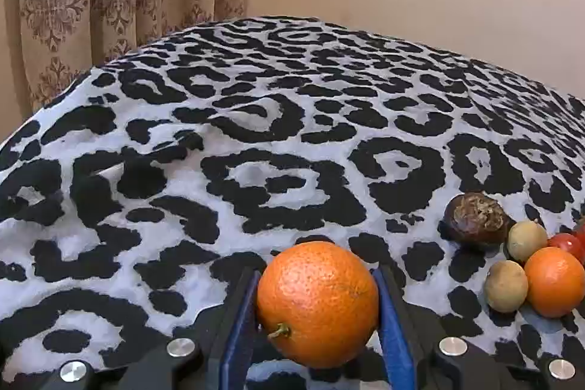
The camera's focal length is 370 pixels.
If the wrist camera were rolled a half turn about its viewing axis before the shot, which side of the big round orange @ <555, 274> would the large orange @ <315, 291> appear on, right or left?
right
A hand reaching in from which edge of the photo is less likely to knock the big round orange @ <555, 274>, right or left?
left
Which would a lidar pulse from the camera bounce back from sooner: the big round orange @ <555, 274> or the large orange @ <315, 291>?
the large orange
